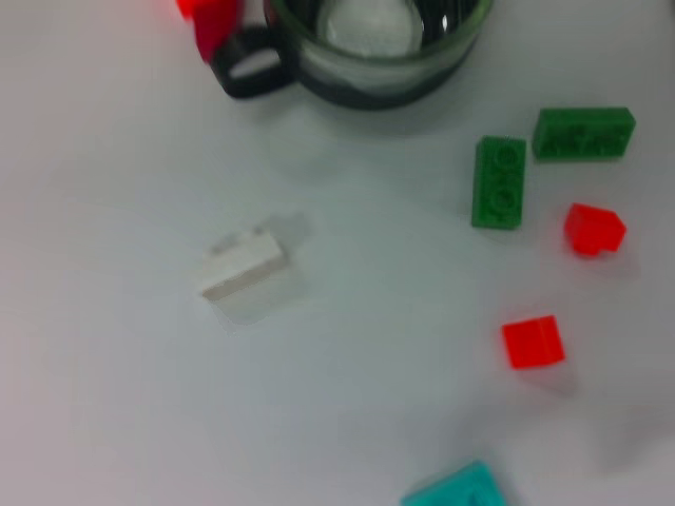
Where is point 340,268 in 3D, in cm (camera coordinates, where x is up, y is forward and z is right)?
(-0.4, 22.7, -0.1)

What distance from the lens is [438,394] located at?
0.222 m

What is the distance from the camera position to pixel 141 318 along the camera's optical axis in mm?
221

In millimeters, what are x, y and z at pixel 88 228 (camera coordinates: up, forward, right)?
(10, 226, -90)

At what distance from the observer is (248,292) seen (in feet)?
0.738

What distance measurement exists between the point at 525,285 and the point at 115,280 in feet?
0.474

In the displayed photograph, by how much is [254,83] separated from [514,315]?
125 mm

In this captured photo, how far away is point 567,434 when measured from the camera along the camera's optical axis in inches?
8.73

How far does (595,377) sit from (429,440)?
2.45 inches

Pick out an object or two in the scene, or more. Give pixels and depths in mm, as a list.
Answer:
- white block (242, 266): 219 mm

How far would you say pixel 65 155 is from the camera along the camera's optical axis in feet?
0.754

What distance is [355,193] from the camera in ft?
0.762

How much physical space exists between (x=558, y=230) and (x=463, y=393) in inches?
2.70

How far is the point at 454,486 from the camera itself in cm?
21.3

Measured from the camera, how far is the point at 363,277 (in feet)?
0.745
